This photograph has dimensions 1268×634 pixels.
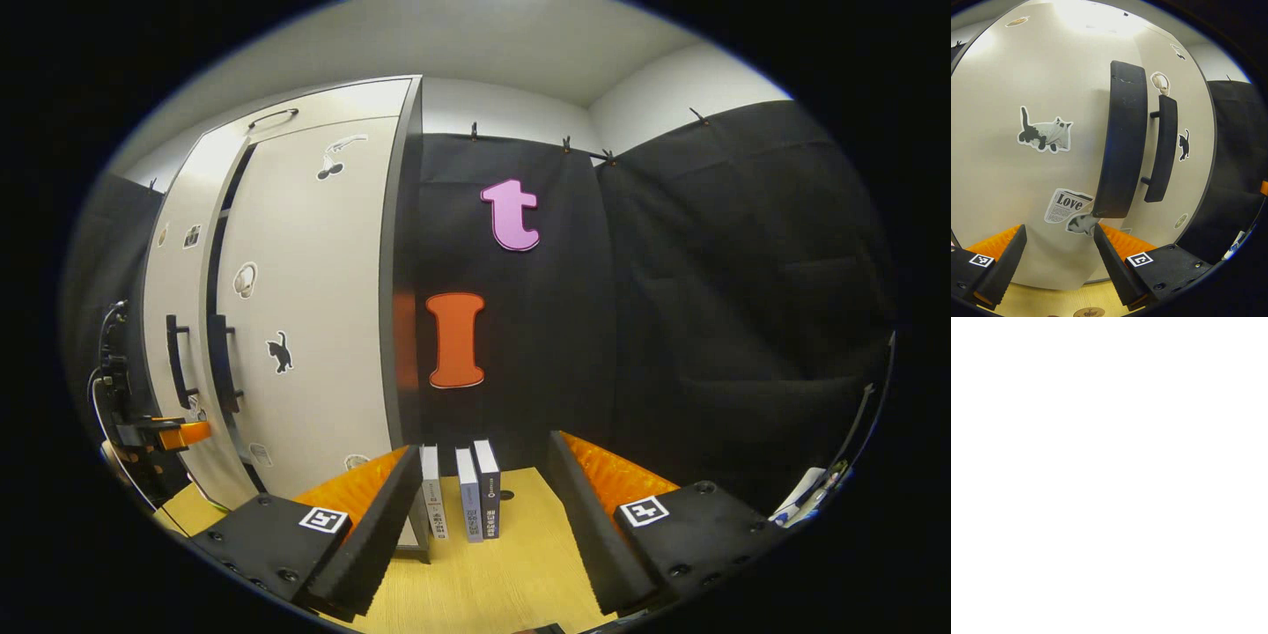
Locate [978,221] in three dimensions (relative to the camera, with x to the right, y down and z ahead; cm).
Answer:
(-15.3, 9.3, 10.1)

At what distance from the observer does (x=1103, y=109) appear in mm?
144

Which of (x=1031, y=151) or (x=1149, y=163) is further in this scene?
(x=1149, y=163)

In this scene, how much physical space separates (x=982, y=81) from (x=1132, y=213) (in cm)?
26.4

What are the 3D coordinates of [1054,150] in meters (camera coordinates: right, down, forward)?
(-0.053, -0.009, 0.129)

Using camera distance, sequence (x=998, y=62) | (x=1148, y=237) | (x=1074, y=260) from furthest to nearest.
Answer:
1. (x=1148, y=237)
2. (x=1074, y=260)
3. (x=998, y=62)

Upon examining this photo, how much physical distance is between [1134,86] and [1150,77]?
104 millimetres

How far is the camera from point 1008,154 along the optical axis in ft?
0.365

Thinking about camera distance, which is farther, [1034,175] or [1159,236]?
[1159,236]

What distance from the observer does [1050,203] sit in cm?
13.5

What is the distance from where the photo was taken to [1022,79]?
0.342ft

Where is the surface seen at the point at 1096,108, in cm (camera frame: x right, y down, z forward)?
(-1.0, -6.0, 14.1)

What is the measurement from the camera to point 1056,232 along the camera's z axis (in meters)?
0.144

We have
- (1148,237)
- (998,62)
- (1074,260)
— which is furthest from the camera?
(1148,237)

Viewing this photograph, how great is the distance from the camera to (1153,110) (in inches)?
6.56

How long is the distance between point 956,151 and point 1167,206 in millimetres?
306

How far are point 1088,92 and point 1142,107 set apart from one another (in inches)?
2.61

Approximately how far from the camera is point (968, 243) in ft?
0.299

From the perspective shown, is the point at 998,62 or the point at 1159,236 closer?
the point at 998,62

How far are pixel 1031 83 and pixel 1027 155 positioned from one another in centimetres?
8.9

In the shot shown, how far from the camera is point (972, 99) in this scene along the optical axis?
8.4 cm

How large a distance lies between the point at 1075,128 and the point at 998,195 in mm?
118

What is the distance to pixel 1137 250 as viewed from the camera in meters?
0.091
